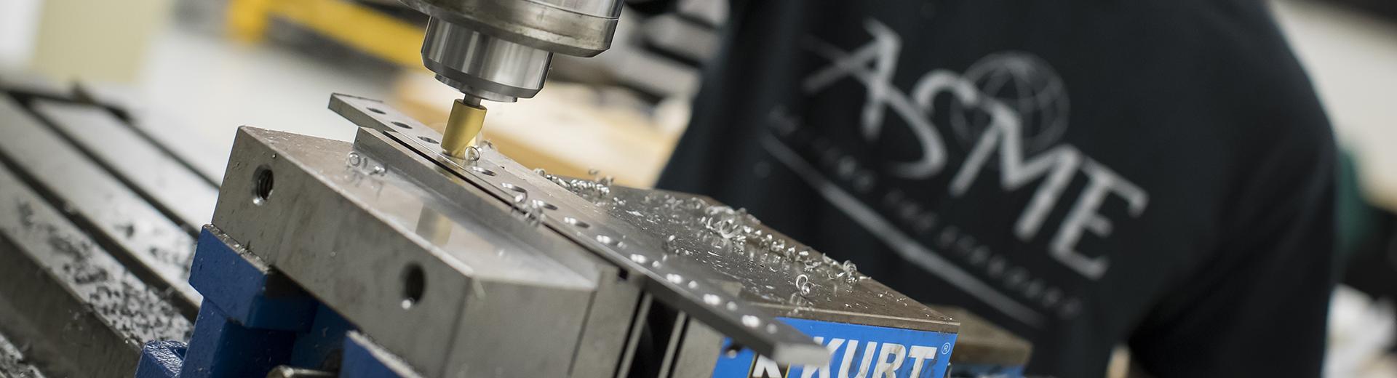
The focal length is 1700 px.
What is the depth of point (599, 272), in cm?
65.9
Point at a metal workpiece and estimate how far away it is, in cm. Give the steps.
Pixel: (596, 238)
Edge pixels: (337, 95), (827, 359)
Size in pixels = sqrt((827 - 337)**2 + (359 - 95)**2) = 557 px
Real size ~ 23.0 cm
Depth = focal length * real size / size in pixels = 1700 * 23.0 / 557 = 70.2 cm
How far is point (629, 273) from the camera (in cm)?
66.9
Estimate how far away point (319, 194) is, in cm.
67.9
